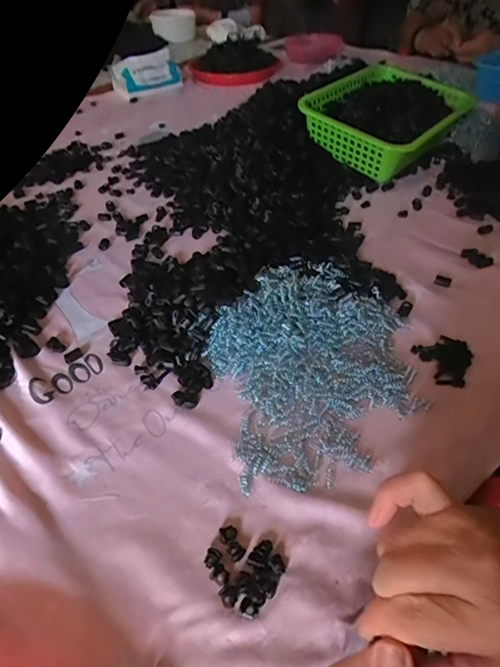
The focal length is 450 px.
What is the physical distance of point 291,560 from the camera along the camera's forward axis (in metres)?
0.349

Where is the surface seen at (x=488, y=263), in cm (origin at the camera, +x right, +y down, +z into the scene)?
(30.9, -9.1, 57.8)

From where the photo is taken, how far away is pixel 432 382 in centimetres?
46.1

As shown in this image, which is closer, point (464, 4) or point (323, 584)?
point (323, 584)

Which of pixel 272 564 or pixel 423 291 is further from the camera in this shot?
pixel 423 291

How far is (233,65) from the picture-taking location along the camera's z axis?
3.524ft

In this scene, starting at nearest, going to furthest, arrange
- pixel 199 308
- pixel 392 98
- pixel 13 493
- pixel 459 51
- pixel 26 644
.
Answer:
1. pixel 26 644
2. pixel 13 493
3. pixel 199 308
4. pixel 392 98
5. pixel 459 51

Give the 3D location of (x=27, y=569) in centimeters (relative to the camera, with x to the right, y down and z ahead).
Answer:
(-17.3, 18.4, 34.8)

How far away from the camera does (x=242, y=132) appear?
71.1 cm

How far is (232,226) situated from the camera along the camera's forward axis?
65.9 centimetres

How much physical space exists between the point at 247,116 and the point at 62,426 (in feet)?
1.925

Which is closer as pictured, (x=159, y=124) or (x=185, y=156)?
(x=185, y=156)

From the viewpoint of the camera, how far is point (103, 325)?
534 mm

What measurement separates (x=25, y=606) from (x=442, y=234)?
2.063ft

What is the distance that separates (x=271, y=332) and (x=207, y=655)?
299 mm

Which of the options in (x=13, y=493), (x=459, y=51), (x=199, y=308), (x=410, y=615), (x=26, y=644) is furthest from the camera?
(x=459, y=51)

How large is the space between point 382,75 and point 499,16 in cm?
49.4

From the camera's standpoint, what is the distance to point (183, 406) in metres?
0.448

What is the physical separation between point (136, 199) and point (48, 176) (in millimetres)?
180

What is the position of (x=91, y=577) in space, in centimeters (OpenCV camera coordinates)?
(-12.2, 18.8, 34.5)

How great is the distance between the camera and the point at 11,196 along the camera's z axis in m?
0.738

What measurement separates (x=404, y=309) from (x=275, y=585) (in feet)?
1.100

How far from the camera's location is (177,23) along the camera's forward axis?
138.0 cm
